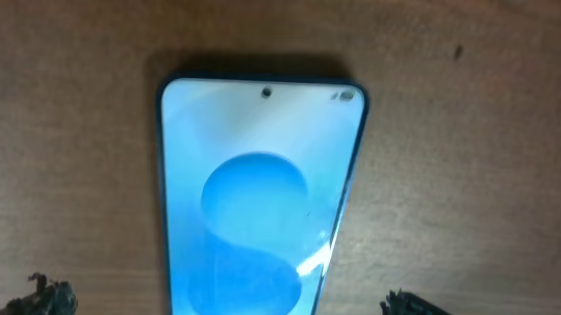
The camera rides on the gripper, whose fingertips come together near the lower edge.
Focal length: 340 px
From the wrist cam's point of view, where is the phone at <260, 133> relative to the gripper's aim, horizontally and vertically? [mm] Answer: 10 to the right; 35 up
